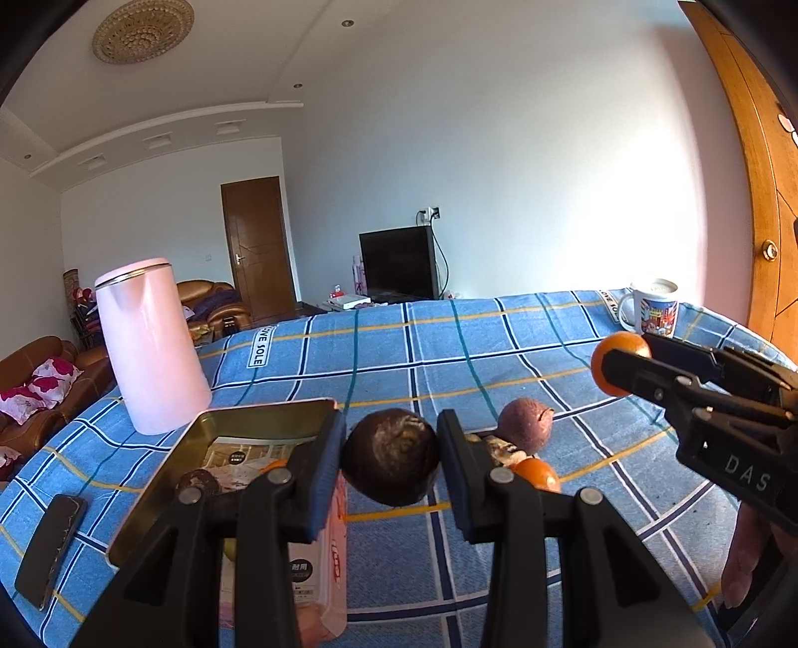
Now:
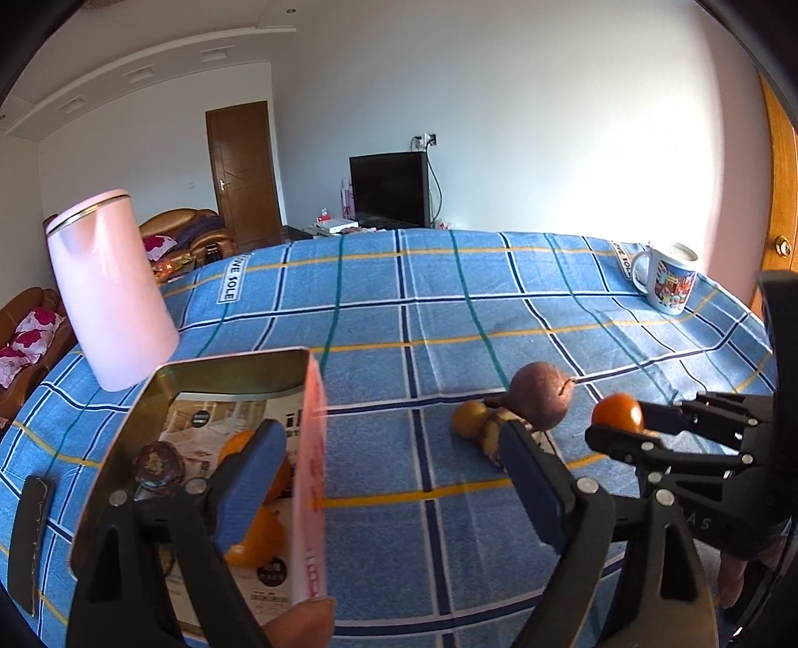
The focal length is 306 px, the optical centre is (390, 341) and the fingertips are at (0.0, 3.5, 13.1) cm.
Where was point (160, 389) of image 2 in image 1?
[202, 431]
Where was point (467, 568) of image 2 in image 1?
[466, 562]
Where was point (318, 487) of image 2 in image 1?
[343, 505]
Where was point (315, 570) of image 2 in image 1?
[339, 568]
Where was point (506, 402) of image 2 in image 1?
[497, 433]
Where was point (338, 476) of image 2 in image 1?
[358, 498]
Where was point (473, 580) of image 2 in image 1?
[472, 571]
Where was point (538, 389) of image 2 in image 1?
[520, 418]
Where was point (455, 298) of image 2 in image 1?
[457, 359]
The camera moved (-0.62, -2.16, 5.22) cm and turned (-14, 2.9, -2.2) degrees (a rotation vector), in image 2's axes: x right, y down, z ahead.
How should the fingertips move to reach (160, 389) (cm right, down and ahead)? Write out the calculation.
Same point in image 1: (202, 431)
Lens distortion: too large to triangulate
Estimated depth ≈ 20.7 cm
Right of the camera ≈ -19.8 cm
Down from the camera ≈ 4.1 cm
Offset = (right, down, depth) - fingertips = (-19.8, 4.1, 20.7) - (0.0, 3.5, 13.1) = (-19.8, 0.6, 7.6) cm
Would closing now pinch that exact spot? no
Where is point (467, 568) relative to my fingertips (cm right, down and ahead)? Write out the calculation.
Same point in image 1: (466, 562)
Lens distortion: noticeable, but triangulation still works here
Without the rotation = (466, 562) rotated by (14, -2.9, 2.2) degrees = (435, 464)
Shift in y = 464 - 568 = -104 px
Pixels from centre = 464 - 341 = 123 px
Depth = (focal length * move down - pixels from centre * move ahead) / shift = (306 * (-2.16) - 123 * 5.22) / (-104) = (-660.96 - 642.06) / (-104) = -1303.02 / (-104) = 12.5 cm
Right of the camera ≈ 4.1 cm
Down from the camera ≈ 12.1 cm
Offset = (right, down, depth) - fingertips = (4.1, 12.1, 12.5) - (0.0, 3.5, 13.1) = (4.1, 8.6, -0.6) cm
Would closing now pinch that exact spot? no
